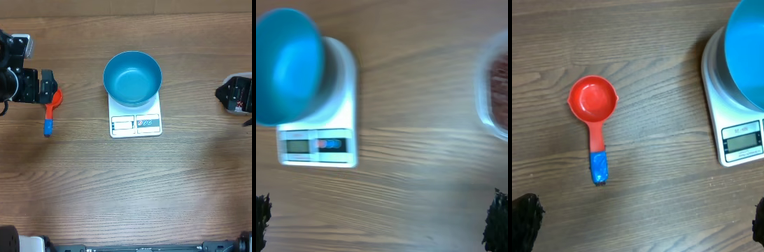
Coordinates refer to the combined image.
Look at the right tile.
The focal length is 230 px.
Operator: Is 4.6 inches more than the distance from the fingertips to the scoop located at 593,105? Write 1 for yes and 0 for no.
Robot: 0
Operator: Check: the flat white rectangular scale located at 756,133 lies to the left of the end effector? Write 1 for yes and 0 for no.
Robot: 0
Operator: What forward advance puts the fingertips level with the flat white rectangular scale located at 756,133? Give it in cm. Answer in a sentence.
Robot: Moving straight along its axis, the tool tip reaches the level of the flat white rectangular scale located at 756,133 after 24.9 centimeters.
